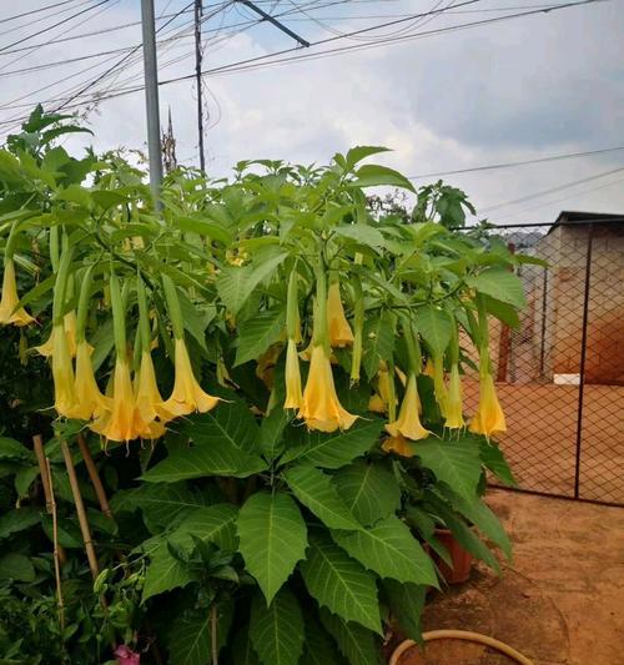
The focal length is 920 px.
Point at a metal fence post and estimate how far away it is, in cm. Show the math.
Pixel: (582, 368)
Endpoints: (577, 498), (592, 223)
Span in the image = √((592 − 577)² + (498 − 223)²) = 275 px
True span ≈ 137.8 cm
Distance from the camera = focal length × true span / span in the image = 920 × 137.8 / 275 = 461.0 cm
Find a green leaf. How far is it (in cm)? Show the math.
Pixel: (205, 464)
Endpoints: (144, 473), (261, 458)
Span in the image = √((261 − 144)² + (473 − 458)²) = 118 px
True span ≈ 23.0 cm
Distance from the camera = focal length × true span / span in the image = 920 × 23.0 / 118 = 179.3 cm
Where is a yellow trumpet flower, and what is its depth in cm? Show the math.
Pixel: (63, 376)
Endpoints: (58, 325), (68, 417)
Span in the image = √((68 − 58)² + (417 − 325)²) = 93 px
True span ≈ 15.6 cm
Distance from the camera = focal length × true span / span in the image = 920 × 15.6 / 93 = 154.3 cm
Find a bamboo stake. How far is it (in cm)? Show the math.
Pixel: (55, 544)
Endpoints: (40, 437), (63, 629)
Span in the image = √((63 − 40)² + (629 − 437)²) = 193 px
True span ≈ 38.6 cm
Distance from the camera = focal length × true span / span in the image = 920 × 38.6 / 193 = 184.0 cm
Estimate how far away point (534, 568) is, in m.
3.610
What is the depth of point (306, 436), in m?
1.869
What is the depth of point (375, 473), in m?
1.882
